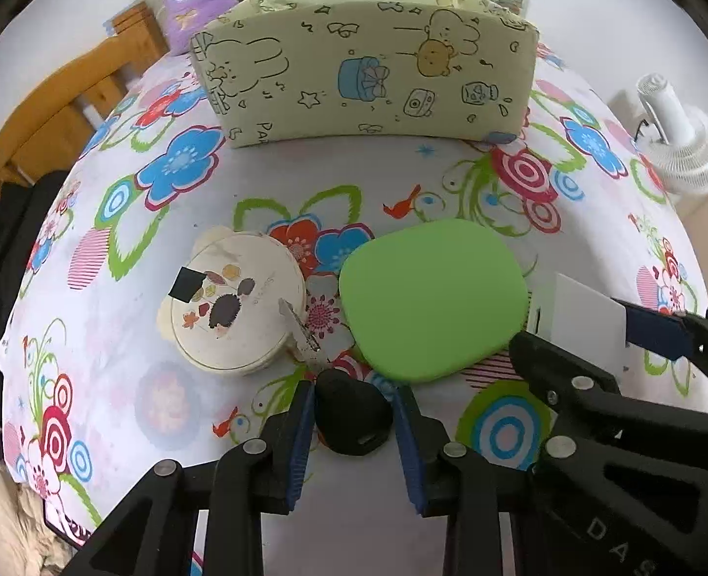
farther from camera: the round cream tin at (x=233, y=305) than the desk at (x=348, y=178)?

no

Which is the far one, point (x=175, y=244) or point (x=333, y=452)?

point (x=175, y=244)

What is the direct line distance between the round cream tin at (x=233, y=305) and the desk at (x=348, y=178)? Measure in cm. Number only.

9.9

